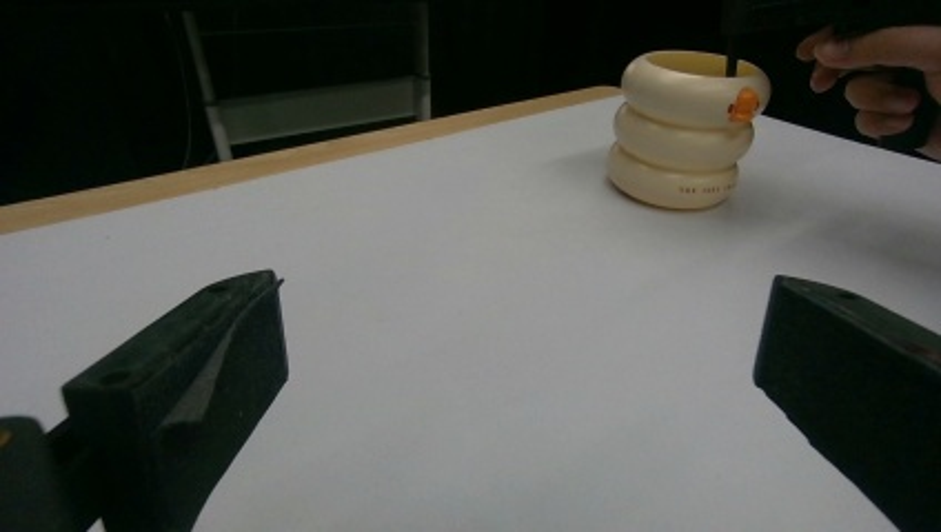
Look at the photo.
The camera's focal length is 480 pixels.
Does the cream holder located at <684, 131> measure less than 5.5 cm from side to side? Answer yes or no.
No
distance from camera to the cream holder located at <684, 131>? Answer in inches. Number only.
13.1
